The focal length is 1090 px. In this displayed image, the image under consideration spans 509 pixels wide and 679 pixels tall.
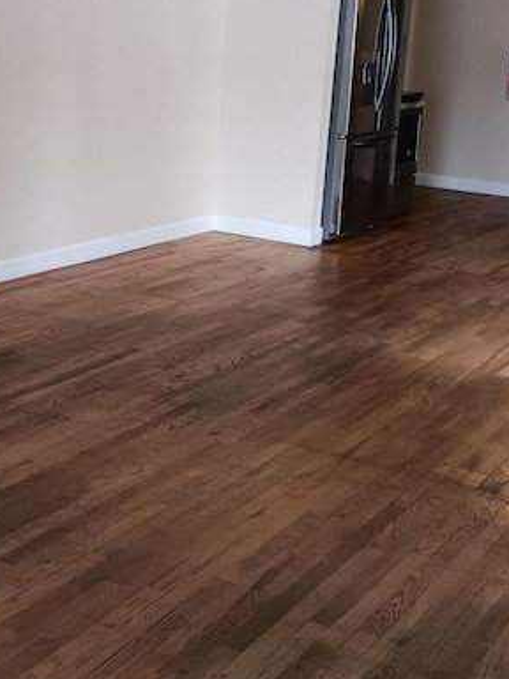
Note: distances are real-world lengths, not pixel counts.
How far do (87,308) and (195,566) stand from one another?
253 centimetres

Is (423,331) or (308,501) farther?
(423,331)

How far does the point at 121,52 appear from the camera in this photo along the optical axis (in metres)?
6.03

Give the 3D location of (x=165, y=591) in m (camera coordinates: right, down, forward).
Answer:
(-0.22, 0.62, 2.77)

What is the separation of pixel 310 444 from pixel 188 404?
0.54 metres

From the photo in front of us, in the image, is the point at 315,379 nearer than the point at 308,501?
No

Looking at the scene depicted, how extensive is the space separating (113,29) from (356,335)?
228cm

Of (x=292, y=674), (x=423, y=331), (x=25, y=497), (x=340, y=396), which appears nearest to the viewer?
(x=292, y=674)

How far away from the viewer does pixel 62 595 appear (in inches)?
107

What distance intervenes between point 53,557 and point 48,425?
3.09 ft

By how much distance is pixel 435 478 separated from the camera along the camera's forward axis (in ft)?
11.7

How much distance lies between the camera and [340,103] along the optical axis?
6739 mm

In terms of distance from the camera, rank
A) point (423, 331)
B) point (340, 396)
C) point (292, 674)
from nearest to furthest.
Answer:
1. point (292, 674)
2. point (340, 396)
3. point (423, 331)

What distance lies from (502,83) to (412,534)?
21.8 feet

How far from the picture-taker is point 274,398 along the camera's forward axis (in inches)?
164

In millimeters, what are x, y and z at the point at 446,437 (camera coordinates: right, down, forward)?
(670, 340, 3904)

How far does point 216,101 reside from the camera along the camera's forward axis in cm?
698

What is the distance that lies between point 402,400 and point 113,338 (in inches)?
52.4

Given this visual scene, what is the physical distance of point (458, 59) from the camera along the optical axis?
9.17m

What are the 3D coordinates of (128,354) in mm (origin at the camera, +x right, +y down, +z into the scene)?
(-533, 61, 4593)

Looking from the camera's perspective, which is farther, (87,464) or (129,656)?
(87,464)

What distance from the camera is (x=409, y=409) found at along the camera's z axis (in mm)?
4146

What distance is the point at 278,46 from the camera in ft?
22.1
